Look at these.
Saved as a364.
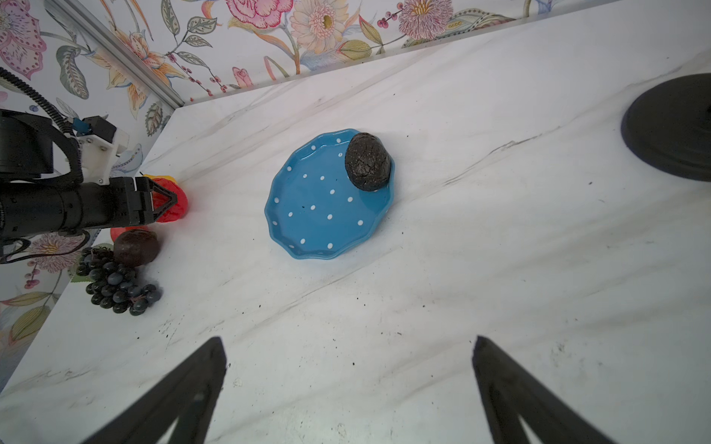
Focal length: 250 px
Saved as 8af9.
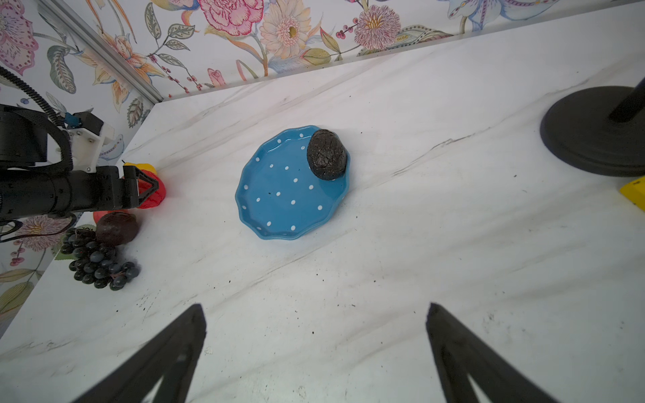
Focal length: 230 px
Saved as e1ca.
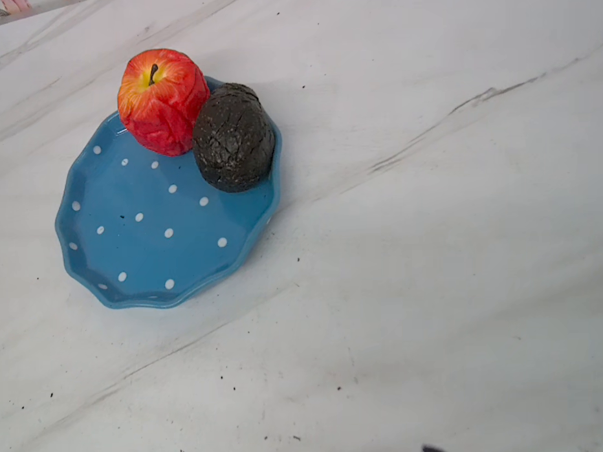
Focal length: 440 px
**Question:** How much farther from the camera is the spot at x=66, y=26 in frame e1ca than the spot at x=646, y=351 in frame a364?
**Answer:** 11.4 inches.

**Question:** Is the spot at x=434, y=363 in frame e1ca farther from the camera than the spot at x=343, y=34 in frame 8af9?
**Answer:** Nope.

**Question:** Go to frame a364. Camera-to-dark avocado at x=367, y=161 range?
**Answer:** Roughly 11.6 inches.

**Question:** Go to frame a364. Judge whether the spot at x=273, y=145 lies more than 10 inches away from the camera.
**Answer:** Yep.

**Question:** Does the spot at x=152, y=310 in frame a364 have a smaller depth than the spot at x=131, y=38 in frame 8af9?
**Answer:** Yep.

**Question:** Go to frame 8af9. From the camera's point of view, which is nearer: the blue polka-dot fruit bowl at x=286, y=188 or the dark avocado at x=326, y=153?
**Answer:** The dark avocado.

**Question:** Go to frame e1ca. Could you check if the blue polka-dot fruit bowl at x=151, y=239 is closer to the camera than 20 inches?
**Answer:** Yep.

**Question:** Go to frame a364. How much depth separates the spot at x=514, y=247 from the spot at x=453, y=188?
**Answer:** Roughly 1.9 inches.

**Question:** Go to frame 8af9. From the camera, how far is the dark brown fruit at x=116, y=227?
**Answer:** Roughly 16.5 inches.

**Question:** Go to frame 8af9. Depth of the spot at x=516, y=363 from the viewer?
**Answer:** Roughly 8.0 inches.

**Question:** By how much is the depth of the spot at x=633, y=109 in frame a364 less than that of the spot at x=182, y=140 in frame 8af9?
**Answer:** 11.5 inches.

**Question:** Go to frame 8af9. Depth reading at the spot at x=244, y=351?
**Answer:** Roughly 11.2 inches.

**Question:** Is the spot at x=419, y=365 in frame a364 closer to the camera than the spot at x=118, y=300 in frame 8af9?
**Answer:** Yep.

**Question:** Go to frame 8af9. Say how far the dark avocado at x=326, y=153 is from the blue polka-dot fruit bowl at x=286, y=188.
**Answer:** Roughly 3.9 inches.

